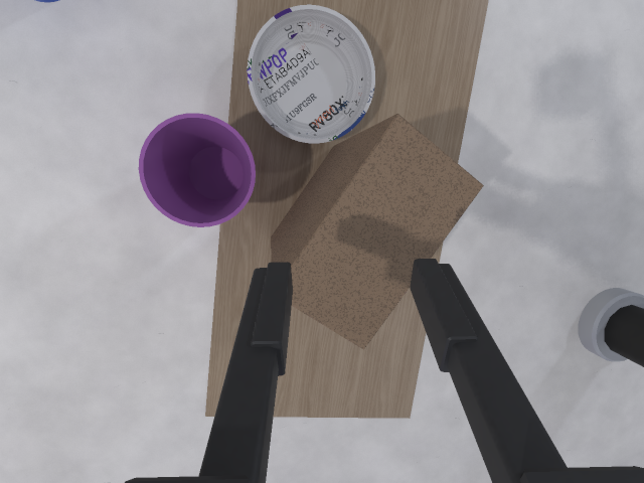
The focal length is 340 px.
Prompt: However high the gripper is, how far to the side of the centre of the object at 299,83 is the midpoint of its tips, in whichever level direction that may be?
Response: 121 mm.

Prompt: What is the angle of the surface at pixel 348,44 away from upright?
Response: 36 deg.

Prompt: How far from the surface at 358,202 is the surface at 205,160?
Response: 202 mm.

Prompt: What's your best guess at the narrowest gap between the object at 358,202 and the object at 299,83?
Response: 4 mm.

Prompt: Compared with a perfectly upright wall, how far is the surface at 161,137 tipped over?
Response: 8 deg.

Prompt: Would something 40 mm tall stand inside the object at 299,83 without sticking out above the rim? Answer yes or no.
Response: No.

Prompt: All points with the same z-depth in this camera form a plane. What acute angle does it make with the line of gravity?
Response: 76 deg.

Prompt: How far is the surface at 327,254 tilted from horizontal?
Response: 0 deg.

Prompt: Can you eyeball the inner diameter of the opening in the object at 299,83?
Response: 106 mm.

